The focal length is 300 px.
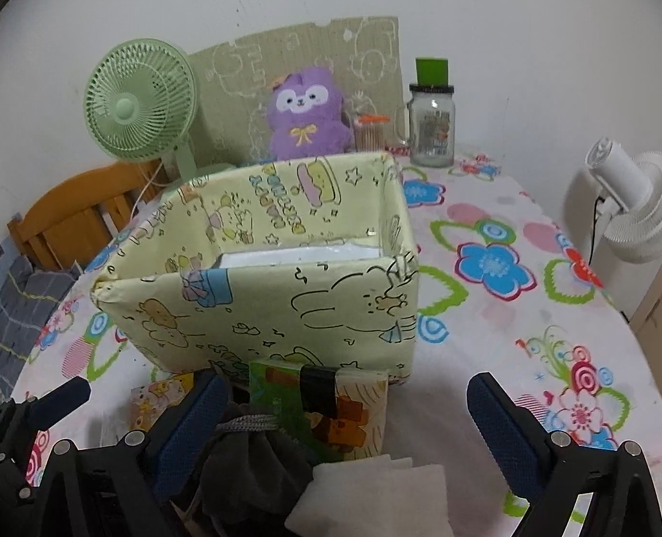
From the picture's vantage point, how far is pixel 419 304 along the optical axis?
0.23 m

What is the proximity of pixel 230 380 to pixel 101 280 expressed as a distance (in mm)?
111

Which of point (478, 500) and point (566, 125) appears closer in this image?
point (478, 500)

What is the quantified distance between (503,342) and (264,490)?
0.593ft

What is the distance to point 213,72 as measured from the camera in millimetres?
480

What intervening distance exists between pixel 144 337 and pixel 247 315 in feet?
0.28

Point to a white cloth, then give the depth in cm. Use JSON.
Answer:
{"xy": [377, 511], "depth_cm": 8.1}

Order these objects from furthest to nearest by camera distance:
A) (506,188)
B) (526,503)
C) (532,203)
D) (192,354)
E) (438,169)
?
(438,169), (506,188), (532,203), (192,354), (526,503)

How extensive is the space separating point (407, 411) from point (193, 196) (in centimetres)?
25.3

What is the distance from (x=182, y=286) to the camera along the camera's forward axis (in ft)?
0.42

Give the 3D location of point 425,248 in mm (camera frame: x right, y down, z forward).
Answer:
(91, -20, 280)

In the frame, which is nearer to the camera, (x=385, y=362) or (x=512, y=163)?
(x=385, y=362)

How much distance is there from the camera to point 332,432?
0.13 metres

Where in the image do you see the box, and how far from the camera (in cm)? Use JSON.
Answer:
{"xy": [272, 308], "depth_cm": 13.4}

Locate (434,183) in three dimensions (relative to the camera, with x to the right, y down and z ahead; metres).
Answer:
(0.146, -0.124, 0.398)

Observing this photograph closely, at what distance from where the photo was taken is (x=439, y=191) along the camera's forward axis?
37.7 cm

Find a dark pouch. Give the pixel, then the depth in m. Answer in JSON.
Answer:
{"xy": [252, 463], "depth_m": 0.099}

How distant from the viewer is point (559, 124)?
46.4 cm

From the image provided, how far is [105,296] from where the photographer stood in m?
0.14

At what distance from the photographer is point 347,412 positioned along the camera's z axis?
0.423 feet
